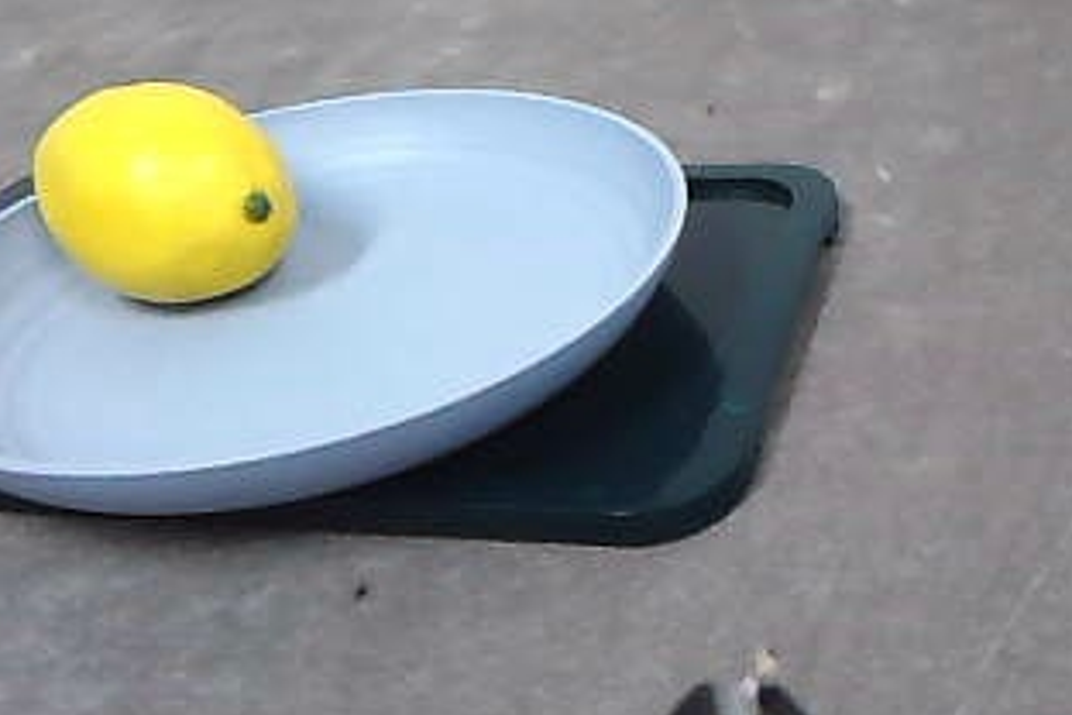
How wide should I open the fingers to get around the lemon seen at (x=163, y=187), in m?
0.064
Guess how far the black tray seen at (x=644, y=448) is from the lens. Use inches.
13.6
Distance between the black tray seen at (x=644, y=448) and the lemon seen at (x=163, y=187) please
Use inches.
5.6
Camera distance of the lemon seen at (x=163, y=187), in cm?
38.4
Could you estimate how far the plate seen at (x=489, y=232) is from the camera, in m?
0.426
